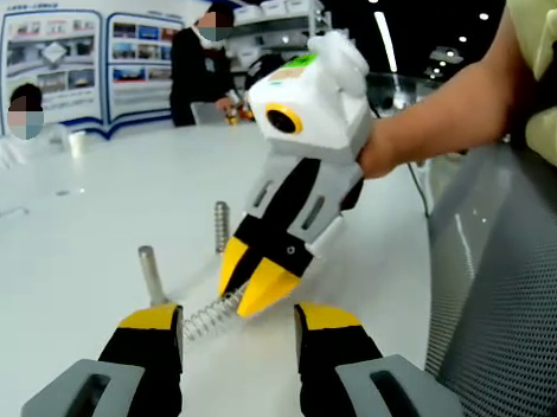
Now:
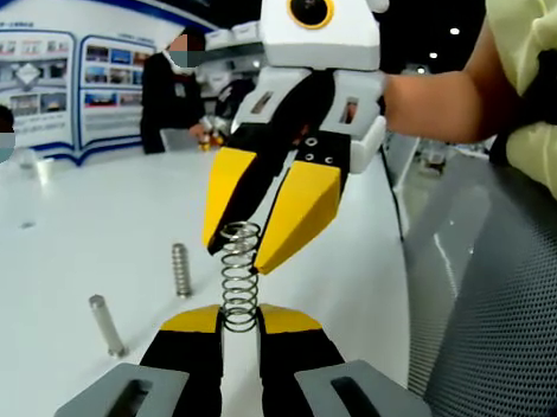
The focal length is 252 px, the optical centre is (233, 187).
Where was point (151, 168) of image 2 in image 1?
[181, 140]
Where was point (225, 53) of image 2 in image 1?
[254, 29]
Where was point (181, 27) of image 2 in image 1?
[209, 3]
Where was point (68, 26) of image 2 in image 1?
[93, 5]
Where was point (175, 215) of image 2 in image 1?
[210, 182]
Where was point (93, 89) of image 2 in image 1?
[121, 65]
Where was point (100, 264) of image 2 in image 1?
[138, 226]
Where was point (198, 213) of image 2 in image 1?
[232, 181]
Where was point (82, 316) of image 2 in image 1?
[123, 271]
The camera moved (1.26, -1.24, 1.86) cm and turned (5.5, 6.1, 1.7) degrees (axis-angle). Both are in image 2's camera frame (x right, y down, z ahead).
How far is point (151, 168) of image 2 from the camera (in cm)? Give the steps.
In image 1: (181, 140)
Lens distortion: small
Without the rotation = (181, 140) rotated by (-5.5, -6.1, -1.7) degrees = (152, 166)
Parallax in y = 166 - 168 = -2 px, too small to triangulate
Depth by eye ~ 91.3 cm
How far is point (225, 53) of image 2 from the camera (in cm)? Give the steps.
In image 1: (254, 29)
Lens distortion: too large to triangulate
Depth by eye ~ 261.0 cm
